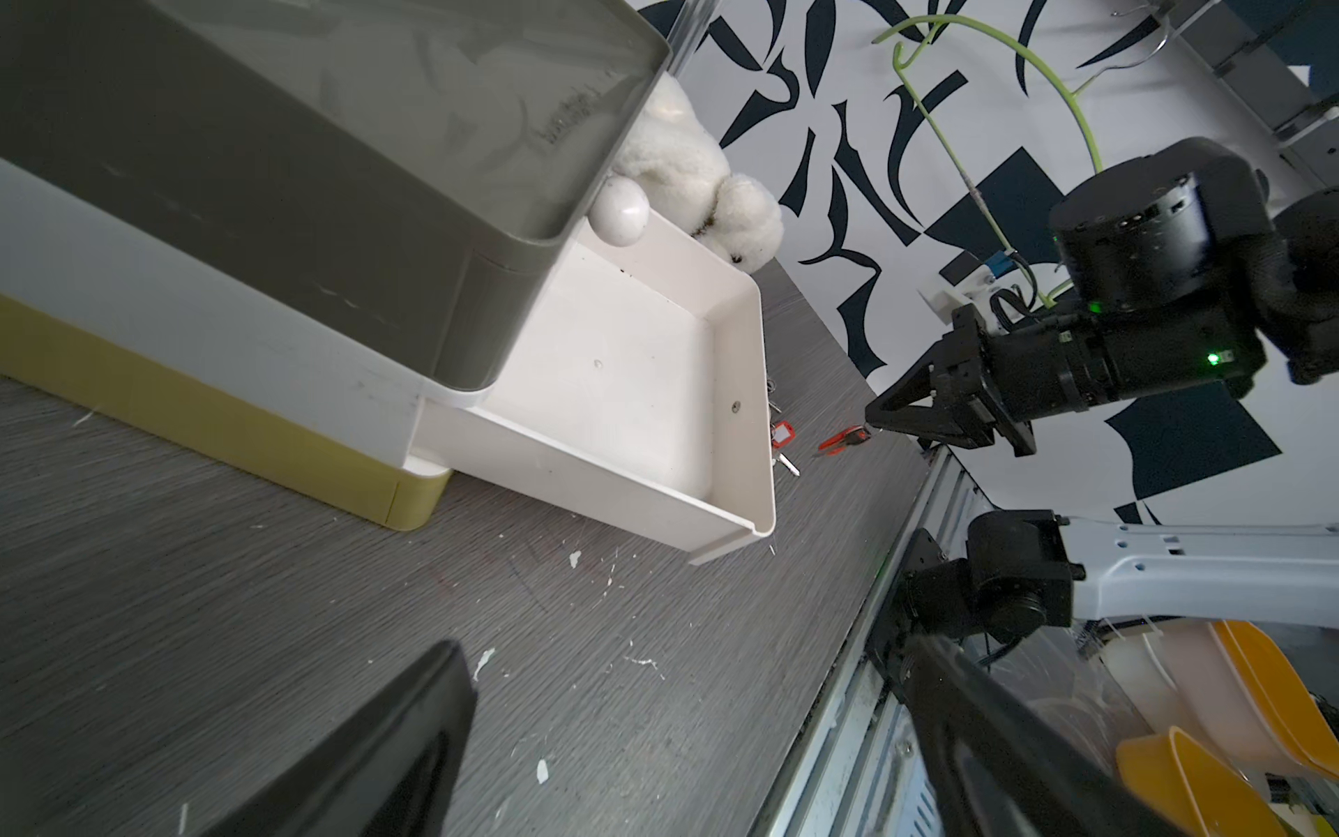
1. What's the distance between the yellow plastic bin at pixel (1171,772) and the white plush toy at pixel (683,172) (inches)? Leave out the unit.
31.7
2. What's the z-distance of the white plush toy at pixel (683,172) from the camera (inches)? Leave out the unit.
18.3
